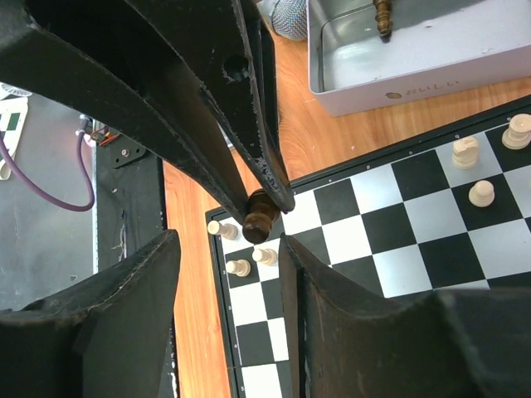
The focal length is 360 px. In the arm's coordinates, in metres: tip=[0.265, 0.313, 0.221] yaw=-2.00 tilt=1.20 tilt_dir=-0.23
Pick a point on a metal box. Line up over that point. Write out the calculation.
Metal box: pixel (464, 45)
Spot straight below the gripper: (337, 269)
Offset right in the picture ~ 0.125 m
Offset up in the picture ~ 0.189 m
Picture right, in the arm's axes = (cos(yaw), sin(yaw)) = (cos(-2.00), sin(-2.00)) = (-0.416, -0.909)
Picture up, in the arm's axes = (-sin(yaw), cos(yaw)) = (0.909, -0.416)
Move = offset right * picture right + offset up * picture up = 0.125 * (-0.416, -0.909) + 0.189 * (0.909, -0.416) = (0.120, -0.192) m
New position = tip + move = (0.265, 0.313) + (0.120, -0.192) = (0.385, 0.121) m
Distance to move = sqrt(0.120**2 + (-0.192)**2) = 0.226 m
Already lined up (within 0.02 m)? 0.226 >= 0.02, so no
